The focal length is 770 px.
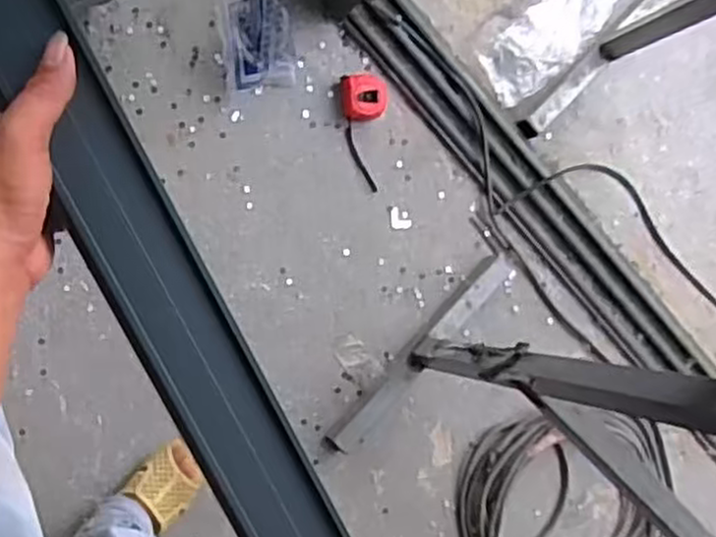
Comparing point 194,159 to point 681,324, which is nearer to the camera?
point 194,159

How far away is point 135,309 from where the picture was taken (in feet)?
1.405

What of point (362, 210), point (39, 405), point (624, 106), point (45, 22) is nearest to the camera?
point (45, 22)

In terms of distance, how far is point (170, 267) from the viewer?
1.445ft

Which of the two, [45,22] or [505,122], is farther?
[505,122]

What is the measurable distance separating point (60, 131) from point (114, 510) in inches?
34.15

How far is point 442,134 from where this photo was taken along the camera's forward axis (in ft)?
4.512

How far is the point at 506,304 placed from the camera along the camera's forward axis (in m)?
1.421

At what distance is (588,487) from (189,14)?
1.085m

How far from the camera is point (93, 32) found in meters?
1.186

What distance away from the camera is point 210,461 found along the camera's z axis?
0.448m

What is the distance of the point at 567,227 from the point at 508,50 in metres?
0.333

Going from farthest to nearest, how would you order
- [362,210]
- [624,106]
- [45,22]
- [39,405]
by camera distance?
[624,106] → [362,210] → [39,405] → [45,22]

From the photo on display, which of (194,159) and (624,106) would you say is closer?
(194,159)

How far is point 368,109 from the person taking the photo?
4.286 ft

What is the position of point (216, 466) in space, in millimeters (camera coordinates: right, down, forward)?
(-85, 119, 448)

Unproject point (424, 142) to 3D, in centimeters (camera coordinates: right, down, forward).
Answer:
(10.4, -21.5, 136.7)

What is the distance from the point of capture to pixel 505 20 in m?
1.454

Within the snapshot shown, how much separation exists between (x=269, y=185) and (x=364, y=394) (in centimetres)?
39.6

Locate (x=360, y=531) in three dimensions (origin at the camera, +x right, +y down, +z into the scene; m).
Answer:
(-0.001, 0.464, 1.352)

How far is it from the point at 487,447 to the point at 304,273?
449mm

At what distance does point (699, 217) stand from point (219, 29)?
0.969 meters

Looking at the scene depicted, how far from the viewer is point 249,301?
127.3cm
